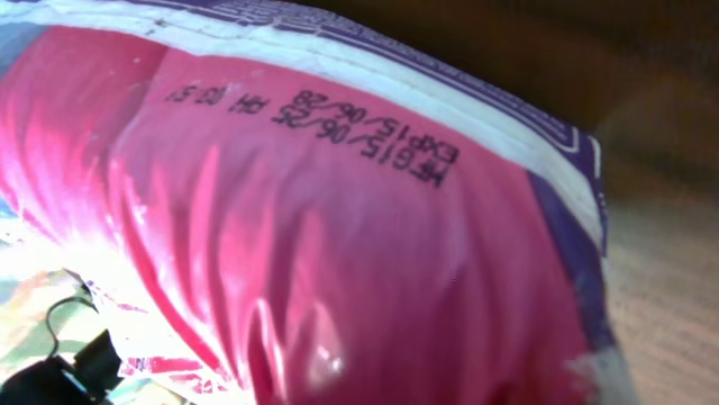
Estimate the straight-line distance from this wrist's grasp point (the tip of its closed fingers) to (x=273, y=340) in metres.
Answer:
0.05

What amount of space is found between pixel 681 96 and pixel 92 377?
0.59 metres

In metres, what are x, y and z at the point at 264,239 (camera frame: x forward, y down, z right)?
(0.049, 0.005, -0.012)

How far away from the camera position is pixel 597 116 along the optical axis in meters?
0.06

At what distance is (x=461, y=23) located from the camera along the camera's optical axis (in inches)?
2.60

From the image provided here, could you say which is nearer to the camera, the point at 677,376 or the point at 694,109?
the point at 694,109

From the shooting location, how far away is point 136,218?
0.182ft

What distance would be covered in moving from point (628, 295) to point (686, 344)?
1.7cm

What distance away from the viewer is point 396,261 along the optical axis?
0.05 metres

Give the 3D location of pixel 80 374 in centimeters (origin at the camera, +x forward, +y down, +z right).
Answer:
(44.7, 21.4, -34.2)

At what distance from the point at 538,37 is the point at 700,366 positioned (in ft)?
0.27

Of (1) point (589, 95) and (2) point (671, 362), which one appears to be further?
(2) point (671, 362)

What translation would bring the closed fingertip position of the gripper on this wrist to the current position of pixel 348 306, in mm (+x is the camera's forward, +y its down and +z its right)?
(-48, -21, -1)

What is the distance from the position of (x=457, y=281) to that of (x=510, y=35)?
4.5 cm

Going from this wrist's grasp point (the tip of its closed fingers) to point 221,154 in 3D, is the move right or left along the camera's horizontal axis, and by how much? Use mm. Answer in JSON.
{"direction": "left", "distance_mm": 20}

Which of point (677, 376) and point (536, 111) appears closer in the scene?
point (536, 111)

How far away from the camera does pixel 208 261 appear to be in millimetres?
51

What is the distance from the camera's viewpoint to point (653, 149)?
0.202 feet

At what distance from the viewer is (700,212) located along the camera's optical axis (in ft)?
0.21

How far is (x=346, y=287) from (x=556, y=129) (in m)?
0.04

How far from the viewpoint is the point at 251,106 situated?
57 millimetres

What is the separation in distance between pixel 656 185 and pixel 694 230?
0.037 feet

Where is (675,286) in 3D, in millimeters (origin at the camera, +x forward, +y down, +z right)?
(73, 17, 65)

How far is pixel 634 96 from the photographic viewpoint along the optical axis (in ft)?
0.19
